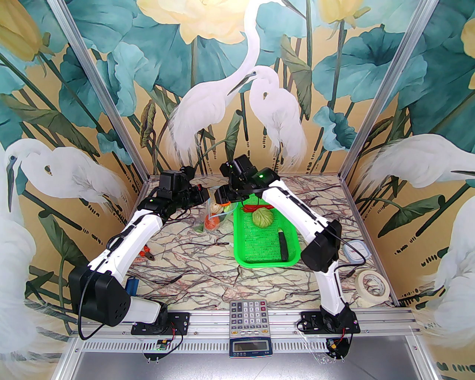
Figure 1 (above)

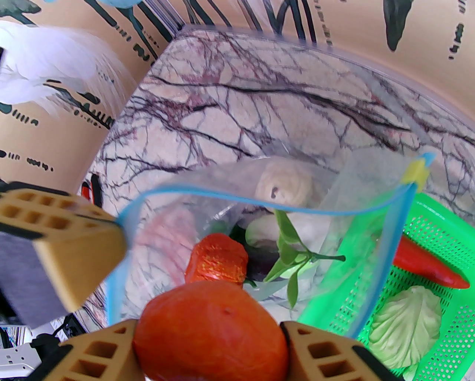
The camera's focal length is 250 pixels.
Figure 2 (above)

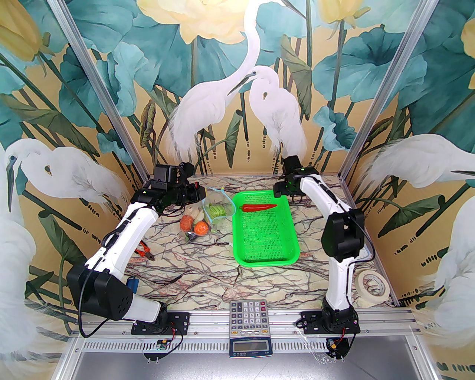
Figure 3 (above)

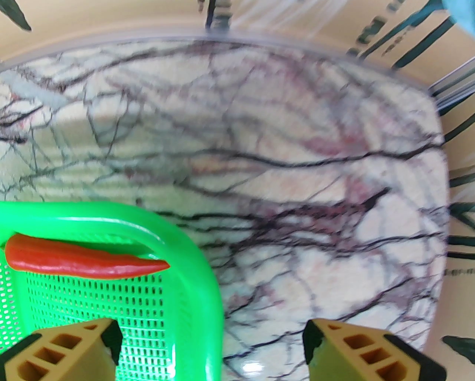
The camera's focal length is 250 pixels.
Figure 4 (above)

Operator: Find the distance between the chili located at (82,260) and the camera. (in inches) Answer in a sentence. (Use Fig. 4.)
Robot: The camera is separated from the chili located at (82,260) by 7.3 inches.
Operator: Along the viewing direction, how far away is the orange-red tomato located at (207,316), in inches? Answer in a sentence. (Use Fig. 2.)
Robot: The range from the camera to the orange-red tomato located at (207,316) is 2.5 inches.
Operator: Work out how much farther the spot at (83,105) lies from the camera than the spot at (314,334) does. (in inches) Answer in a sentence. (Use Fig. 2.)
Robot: Depth-wise, the spot at (83,105) exceeds the spot at (314,334) by 16.6 inches.
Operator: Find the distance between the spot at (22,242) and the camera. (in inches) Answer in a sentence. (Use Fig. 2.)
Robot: From the lens, the spot at (22,242) is about 2.5 inches away.
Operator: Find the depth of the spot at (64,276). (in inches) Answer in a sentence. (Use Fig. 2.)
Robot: The spot at (64,276) is at a depth of 2.9 inches.
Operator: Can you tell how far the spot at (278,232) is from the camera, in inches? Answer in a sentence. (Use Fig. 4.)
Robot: The z-distance from the camera to the spot at (278,232) is 8.9 inches.
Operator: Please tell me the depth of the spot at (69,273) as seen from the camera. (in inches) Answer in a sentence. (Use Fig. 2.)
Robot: The spot at (69,273) has a depth from the camera of 3.0 inches.
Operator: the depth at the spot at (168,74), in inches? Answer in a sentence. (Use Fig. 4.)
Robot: The spot at (168,74) sits 9.4 inches from the camera.
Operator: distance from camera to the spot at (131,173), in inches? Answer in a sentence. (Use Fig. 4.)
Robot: The spot at (131,173) lies at roughly 8.9 inches from the camera.
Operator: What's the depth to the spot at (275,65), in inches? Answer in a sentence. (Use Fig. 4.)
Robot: Relative to the camera, the spot at (275,65) sits at a depth of 9.6 inches.
